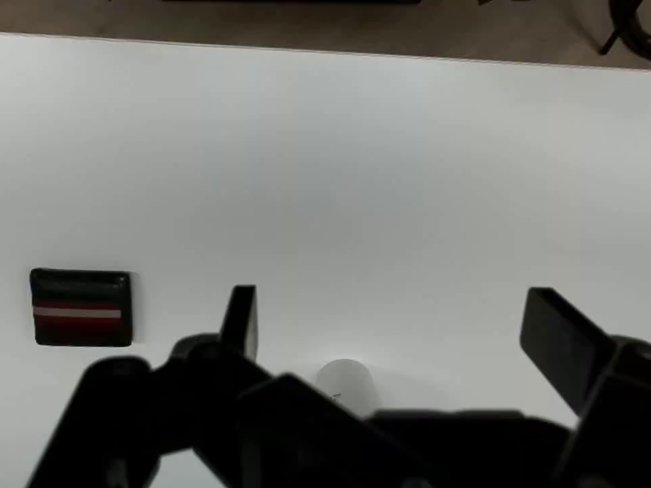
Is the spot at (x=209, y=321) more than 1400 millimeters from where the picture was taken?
no

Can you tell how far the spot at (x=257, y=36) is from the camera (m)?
1.147 meters

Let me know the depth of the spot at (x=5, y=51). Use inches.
18.4 inches

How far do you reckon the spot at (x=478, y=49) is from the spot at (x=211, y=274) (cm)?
94.9 centimeters

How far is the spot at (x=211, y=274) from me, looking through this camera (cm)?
55.9 centimeters

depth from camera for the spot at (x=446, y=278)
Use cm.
58.4 centimeters

